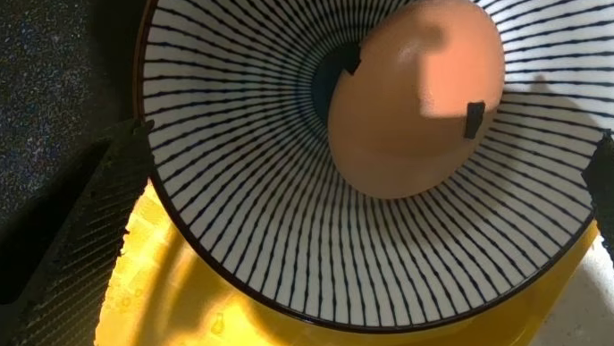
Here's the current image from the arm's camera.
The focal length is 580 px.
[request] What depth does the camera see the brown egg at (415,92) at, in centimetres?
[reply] about 14.4 cm
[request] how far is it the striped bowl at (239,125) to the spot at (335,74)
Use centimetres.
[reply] about 3.5 cm
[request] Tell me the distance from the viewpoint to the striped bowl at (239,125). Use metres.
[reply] about 0.160 m
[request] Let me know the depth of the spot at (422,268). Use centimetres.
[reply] about 15.8 cm
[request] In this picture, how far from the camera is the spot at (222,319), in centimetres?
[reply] about 20.7 cm
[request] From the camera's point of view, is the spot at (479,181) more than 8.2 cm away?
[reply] yes
